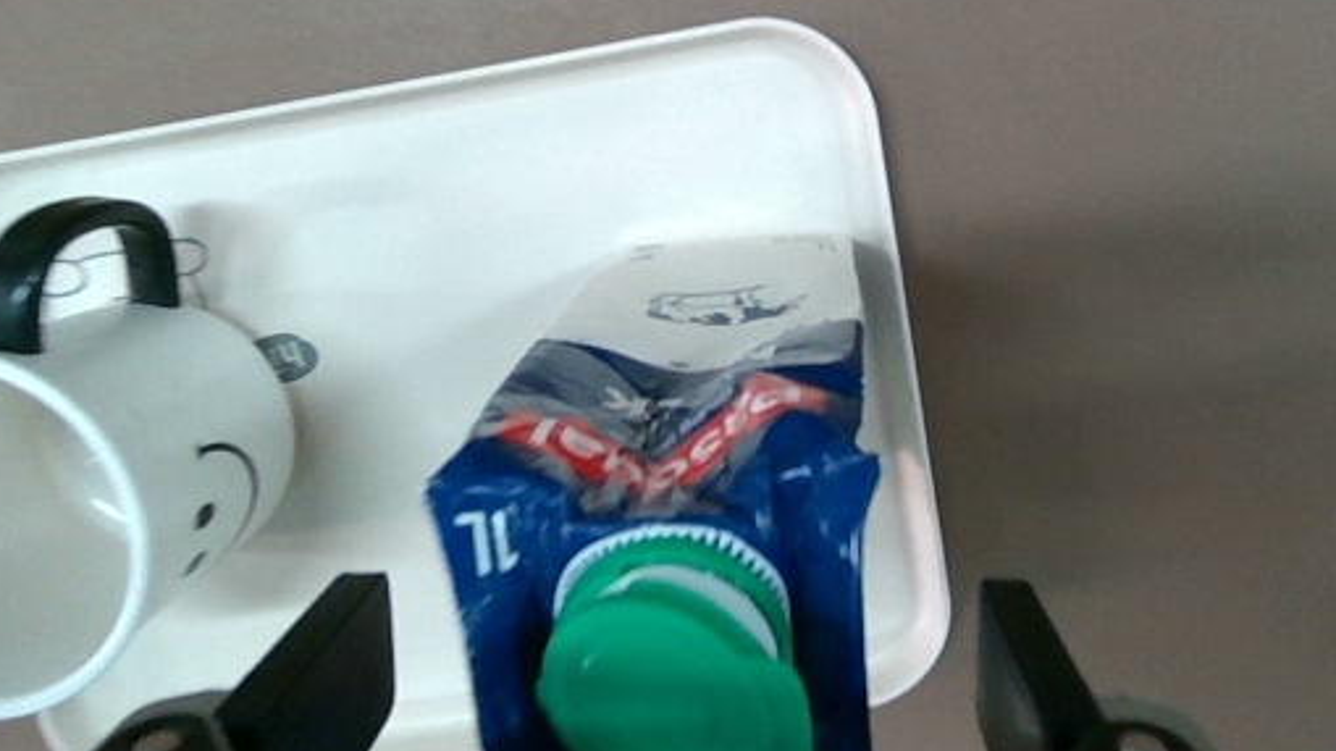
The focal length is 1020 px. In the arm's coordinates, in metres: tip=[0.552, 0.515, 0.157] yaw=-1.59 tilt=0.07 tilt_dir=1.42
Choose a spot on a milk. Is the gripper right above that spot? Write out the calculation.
Milk: pixel (678, 628)
Spot straight below the gripper: (695, 607)
Offset right in the picture ≈ 0.004 m
Offset up in the picture ≈ 0.018 m (measured parallel to the ground, though from here the point appears below the landing spot)
Picture right, in the arm's axes = (cos(yaw), sin(yaw)) = (cos(-1.59), sin(-1.59)) = (-0.019, -1.000)
Picture up, in the arm's axes = (-sin(yaw), cos(yaw)) = (1.000, -0.019)
Move = offset right × picture right + offset up × picture up = 0.004 × (-0.019, -1.000) + 0.018 × (1.000, -0.019) = (0.018, -0.004) m
Target = tip + move = (0.552, 0.515) + (0.018, -0.004) = (0.570, 0.511) m
Distance to move = √(0.018² + (-0.004)²) = 0.018 m
Lined up (within 0.02 m)? 0.018 < 0.02, so yes
